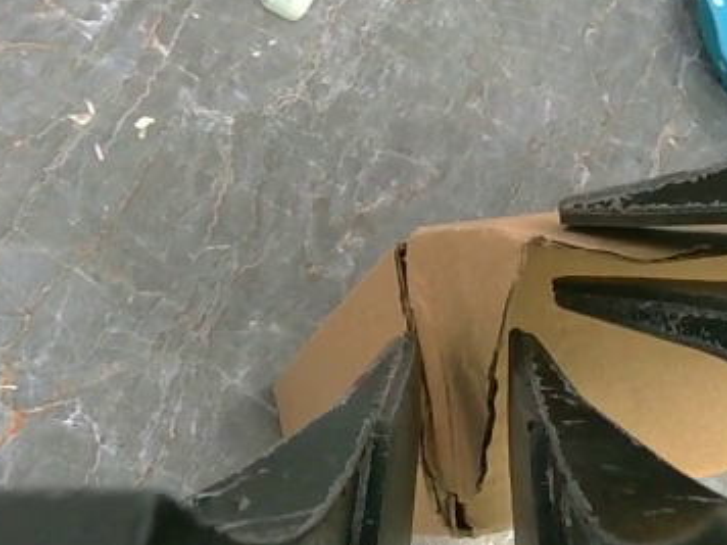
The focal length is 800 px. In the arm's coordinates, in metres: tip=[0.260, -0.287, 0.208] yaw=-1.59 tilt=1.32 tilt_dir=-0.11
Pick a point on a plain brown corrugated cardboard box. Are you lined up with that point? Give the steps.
Plain brown corrugated cardboard box: at (456, 284)
Where the gripper would land if it went straight down: (462, 351)
Offset right in the picture ≈ -0.002 m
Offset up in the picture ≈ 0.012 m
Picture right, in the arm's axes = (cos(yaw), sin(yaw)) = (cos(-1.59), sin(-1.59)) = (-0.019, -1.000)
Picture up, in the arm's axes = (-sin(yaw), cos(yaw)) = (1.000, -0.019)
Move = offset right · picture right + offset up · picture up = -0.002 · (-0.019, -1.000) + 0.012 · (1.000, -0.019) = (0.012, 0.002) m
Goal = tip + move = (0.260, -0.287) + (0.012, 0.002) = (0.272, -0.285) m
Length of the move = √(0.012² + 0.002²) = 0.012 m
Lined up (within 0.02 m)? 0.012 < 0.02, so yes
